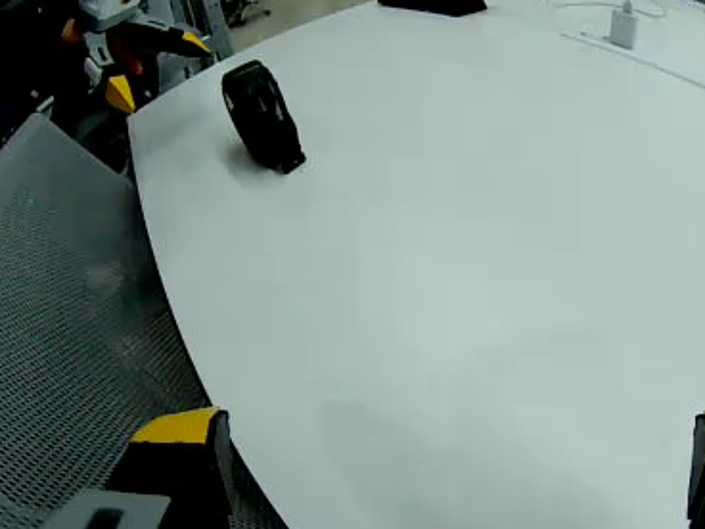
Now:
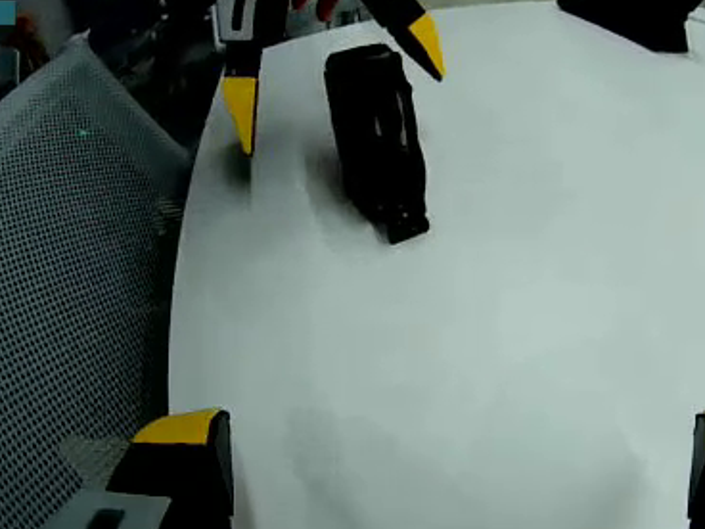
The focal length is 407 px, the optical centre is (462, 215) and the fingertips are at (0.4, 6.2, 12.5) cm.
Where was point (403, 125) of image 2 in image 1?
[277, 103]
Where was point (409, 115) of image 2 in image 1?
[279, 97]
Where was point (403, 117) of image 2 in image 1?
[276, 98]
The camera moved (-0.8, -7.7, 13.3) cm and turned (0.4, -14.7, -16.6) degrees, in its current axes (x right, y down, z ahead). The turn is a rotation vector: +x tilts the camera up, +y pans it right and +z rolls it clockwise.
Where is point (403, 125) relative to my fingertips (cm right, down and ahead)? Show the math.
Match in image 1: (277, 103)
Lens distortion: too large to triangulate
Estimated depth ~ 20.9 cm
Right of the camera = (x - centre x) * depth / focal length = (403 - 462) * 20.9 / 407 = -3.0 cm
Down from the camera = (y - centre y) * depth / focal length = (125 - 215) * 20.9 / 407 = -4.6 cm
From the fingertips = (right, down, depth) - fingertips = (-3.0, -4.6, 20.9) - (0.4, 6.2, 12.5) = (-3.4, -10.8, 8.4) cm
Is that point where the fingertips would close? no
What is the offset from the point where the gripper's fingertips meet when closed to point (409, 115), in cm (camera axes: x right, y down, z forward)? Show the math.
Match in image 1: (279, 97)
Lens distortion: too large to triangulate
Estimated depth ~ 21.1 cm
Right of the camera = (x - centre x) * depth / focal length = (409 - 462) * 21.1 / 407 = -2.7 cm
Down from the camera = (y - centre y) * depth / focal length = (115 - 215) * 21.1 / 407 = -5.2 cm
From the fingertips = (right, down, depth) - fingertips = (-2.7, -5.2, 21.1) - (0.4, 6.2, 12.5) = (-3.1, -11.4, 8.6) cm
Is that point where the fingertips would close? no
